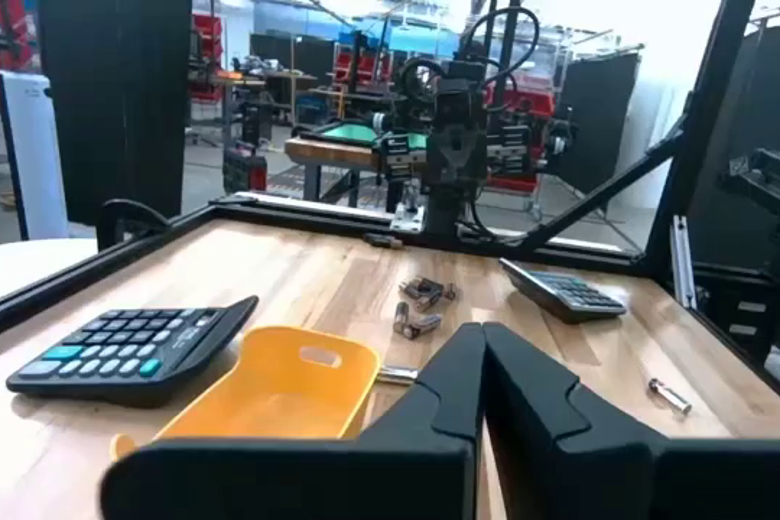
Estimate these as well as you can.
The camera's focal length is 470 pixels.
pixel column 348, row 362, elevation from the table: 4.2 cm
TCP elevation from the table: 19.3 cm
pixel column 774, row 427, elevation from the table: 0.0 cm
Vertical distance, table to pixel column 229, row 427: 1.7 cm
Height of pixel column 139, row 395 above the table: 1.7 cm
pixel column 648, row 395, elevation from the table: 0.0 cm
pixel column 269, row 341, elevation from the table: 5.3 cm
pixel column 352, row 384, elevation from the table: 2.6 cm
